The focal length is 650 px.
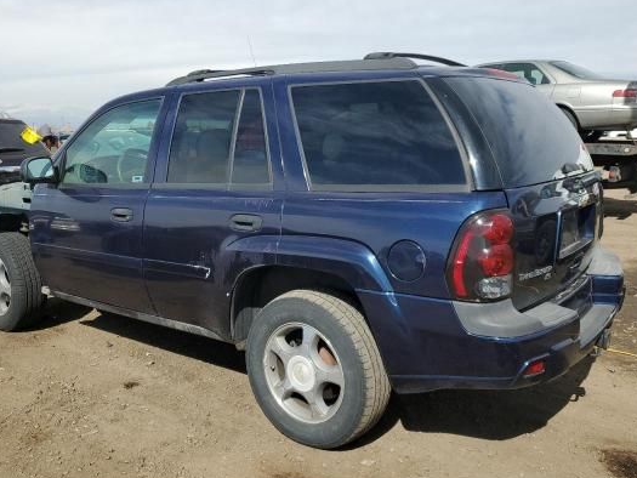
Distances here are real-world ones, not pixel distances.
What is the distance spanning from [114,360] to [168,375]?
19.9 inches

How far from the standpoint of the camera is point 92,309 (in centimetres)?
568

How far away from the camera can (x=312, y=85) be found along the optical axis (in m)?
3.30

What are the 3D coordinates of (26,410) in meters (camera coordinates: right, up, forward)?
(-1.68, -0.99, 3.72)

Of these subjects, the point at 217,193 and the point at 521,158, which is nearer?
the point at 521,158

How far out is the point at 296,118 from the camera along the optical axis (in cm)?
331

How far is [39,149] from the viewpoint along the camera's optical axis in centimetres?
808

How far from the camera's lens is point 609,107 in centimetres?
1023

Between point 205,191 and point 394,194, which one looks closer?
point 394,194

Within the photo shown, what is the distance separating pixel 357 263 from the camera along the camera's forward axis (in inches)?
114

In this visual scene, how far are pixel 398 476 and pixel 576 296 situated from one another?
1245mm

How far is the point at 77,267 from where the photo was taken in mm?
4284

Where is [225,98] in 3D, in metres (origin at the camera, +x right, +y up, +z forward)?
(-0.52, 0.78, 3.63)

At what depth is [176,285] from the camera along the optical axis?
369cm

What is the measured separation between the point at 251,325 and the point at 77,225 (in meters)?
1.54

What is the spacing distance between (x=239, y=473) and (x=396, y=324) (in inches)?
40.9

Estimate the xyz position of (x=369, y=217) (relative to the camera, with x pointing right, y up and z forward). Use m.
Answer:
(0.22, 0.09, 2.88)

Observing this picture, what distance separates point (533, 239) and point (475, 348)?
543mm

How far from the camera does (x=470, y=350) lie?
272 centimetres

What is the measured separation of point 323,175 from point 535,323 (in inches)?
46.0

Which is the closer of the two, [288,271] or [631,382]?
[288,271]
